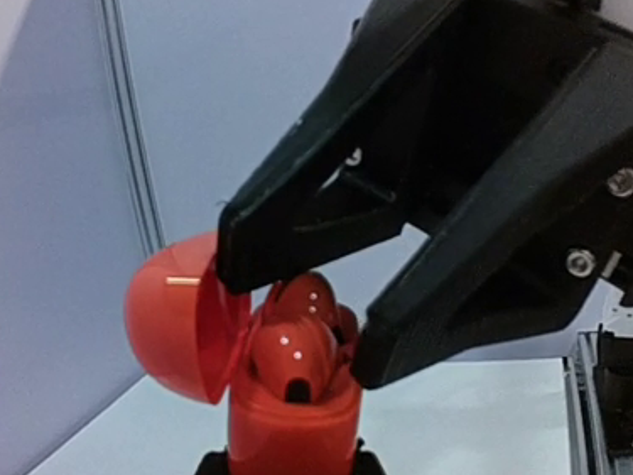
Q1. What depth does the camera see the red charging case at 292,431 at?
A1. Somewhere near 3.0 inches.

Q2. Quick one: depth of the surface at 32,70?
A2. It's roughly 30.5 inches from the lens.

Q3. What distance separates the surface at 159,343 from the camera?
A3. It's 3.2 inches away.

Q4. Is the gap between the camera and the surface at 454,152 smaller than 7 inches? (Y/N)
A4. Y.

Q5. What's the distance to the surface at 529,359 from the camera position?
A5. 34.6 inches or so.

